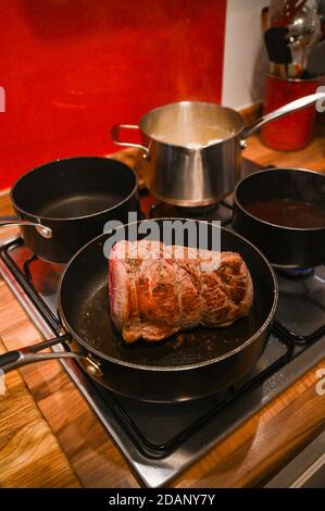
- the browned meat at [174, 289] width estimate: 11cm.
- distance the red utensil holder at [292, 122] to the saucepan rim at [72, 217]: 52cm.
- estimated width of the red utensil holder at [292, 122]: 10cm.
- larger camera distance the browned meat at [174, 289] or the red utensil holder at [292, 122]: The red utensil holder.
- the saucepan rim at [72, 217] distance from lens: 95cm.
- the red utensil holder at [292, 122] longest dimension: 14cm.
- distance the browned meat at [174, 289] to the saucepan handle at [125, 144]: 31cm.
